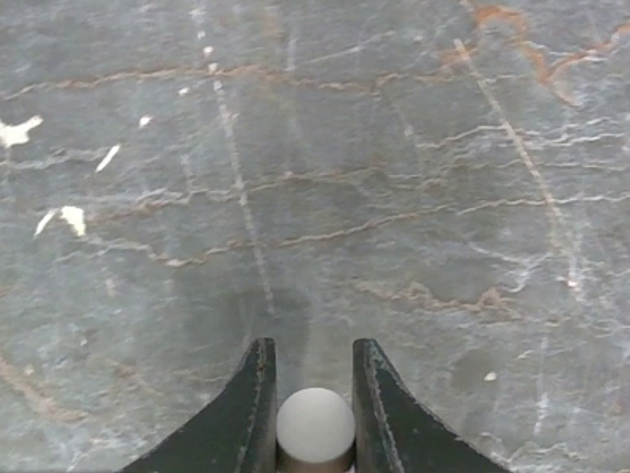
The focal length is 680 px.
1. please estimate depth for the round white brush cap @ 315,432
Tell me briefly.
4.6 in.
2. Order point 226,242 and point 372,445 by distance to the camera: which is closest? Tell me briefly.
Point 372,445 is closer to the camera.
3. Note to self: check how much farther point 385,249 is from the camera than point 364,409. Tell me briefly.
Around 3.4 in deeper.
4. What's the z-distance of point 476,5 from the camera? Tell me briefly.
Maybe 7.9 in.
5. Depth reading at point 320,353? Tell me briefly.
Its depth is about 7.2 in.
